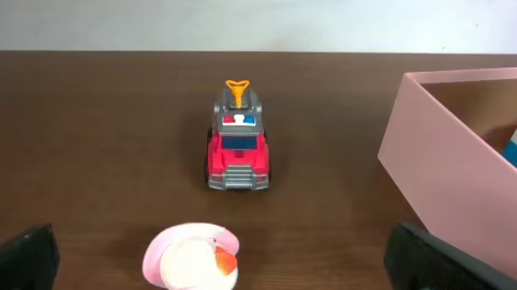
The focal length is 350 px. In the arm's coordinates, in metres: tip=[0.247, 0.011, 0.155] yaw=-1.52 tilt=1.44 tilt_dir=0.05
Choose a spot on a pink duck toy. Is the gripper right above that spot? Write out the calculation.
Pink duck toy: at (191, 258)
Where the gripper would land: below the image
Error right in the image ≈ -0.021 m
Error up in the image ≈ 0.080 m
Image right, in the arm's axes = (cos(yaw), sin(yaw)) = (cos(-1.52), sin(-1.52)) = (0.051, -0.999)
Image up, in the arm's axes = (-sin(yaw), cos(yaw)) = (0.999, 0.051)
Move = error right × image right + error up × image up = -0.021 × (0.051, -0.999) + 0.080 × (0.999, 0.051) = (0.079, 0.025) m
New position = tip + move = (0.247, 0.011) + (0.079, 0.025) = (0.326, 0.036) m
Distance to move = √(0.079² + 0.025²) = 0.083 m
Lined up (within 0.02 m)? 0.083 ≥ 0.02, so no
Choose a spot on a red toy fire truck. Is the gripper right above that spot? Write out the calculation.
Red toy fire truck: at (239, 145)
Where the gripper would land: below the image
Error right in the image ≈ 0.015 m
Error up in the image ≈ 0.193 m
Image right, in the arm's axes = (cos(yaw), sin(yaw)) = (cos(-1.52), sin(-1.52)) = (0.051, -0.999)
Image up, in the arm's axes = (-sin(yaw), cos(yaw)) = (0.999, 0.051)
Move = error right × image right + error up × image up = 0.015 × (0.051, -0.999) + 0.193 × (0.999, 0.051) = (0.194, -0.005) m
New position = tip + move = (0.247, 0.011) + (0.194, -0.005) = (0.441, 0.006) m
Distance to move = √(0.194² + (-0.005)²) = 0.194 m
Lined up (within 0.02 m)? 0.194 ≥ 0.02, so no
